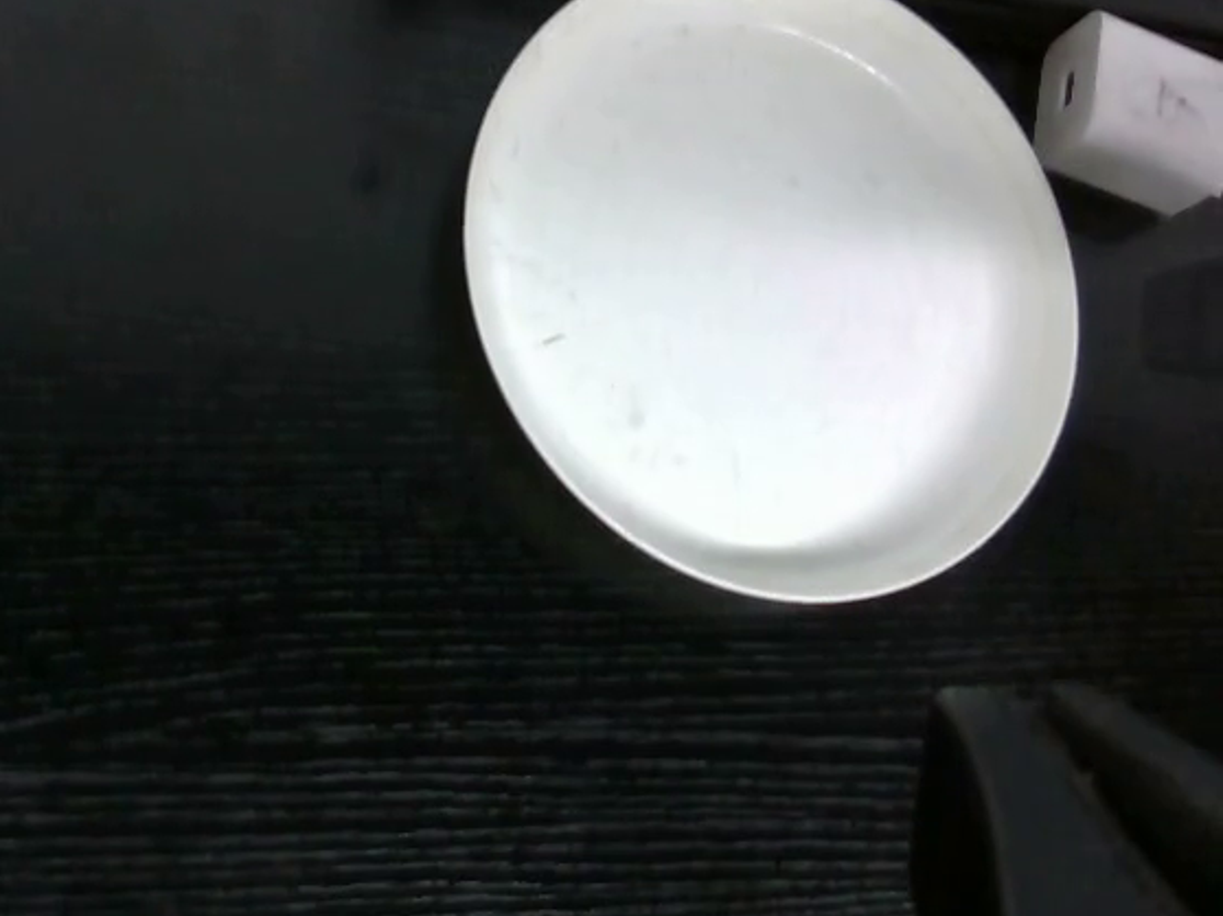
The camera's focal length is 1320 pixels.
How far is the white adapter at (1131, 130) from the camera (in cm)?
41.0
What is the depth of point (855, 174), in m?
0.43
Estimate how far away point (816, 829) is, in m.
0.37
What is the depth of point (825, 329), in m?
0.41
